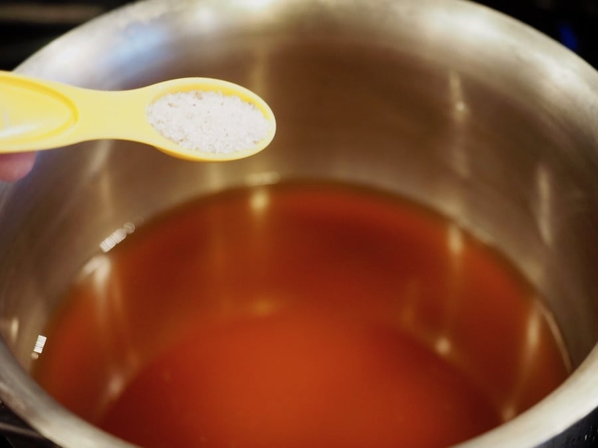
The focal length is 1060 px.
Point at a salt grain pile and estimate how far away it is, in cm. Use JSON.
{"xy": [208, 121], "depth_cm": 27.7}
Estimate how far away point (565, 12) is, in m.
0.34
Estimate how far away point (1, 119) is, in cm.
25.9
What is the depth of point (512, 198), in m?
0.33
